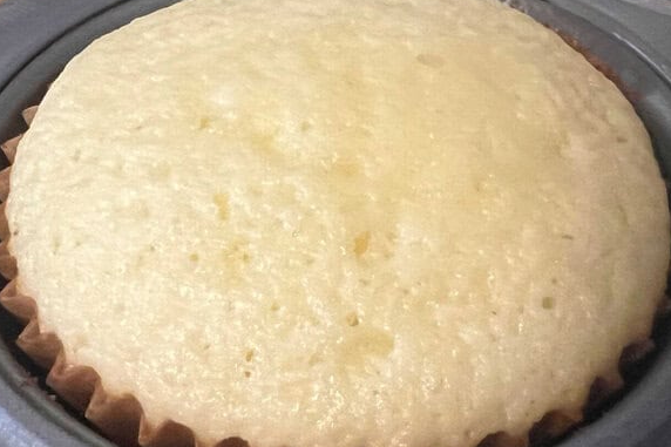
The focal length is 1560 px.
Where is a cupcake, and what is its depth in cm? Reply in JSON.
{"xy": [333, 231], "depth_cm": 15.0}
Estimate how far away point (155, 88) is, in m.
0.16
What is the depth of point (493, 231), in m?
0.15
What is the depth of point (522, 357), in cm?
14.6
